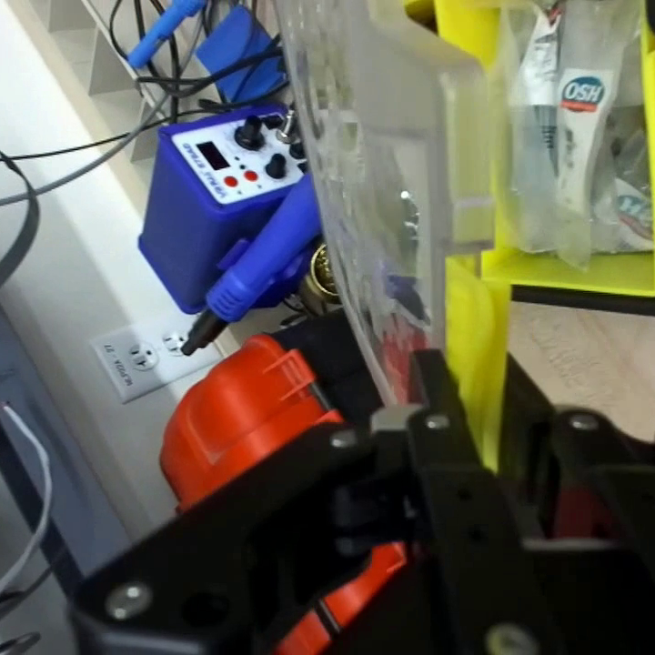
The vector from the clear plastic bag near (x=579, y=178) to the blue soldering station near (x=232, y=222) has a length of 0.298 m.
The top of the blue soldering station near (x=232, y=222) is 0.153 m above the tabletop.
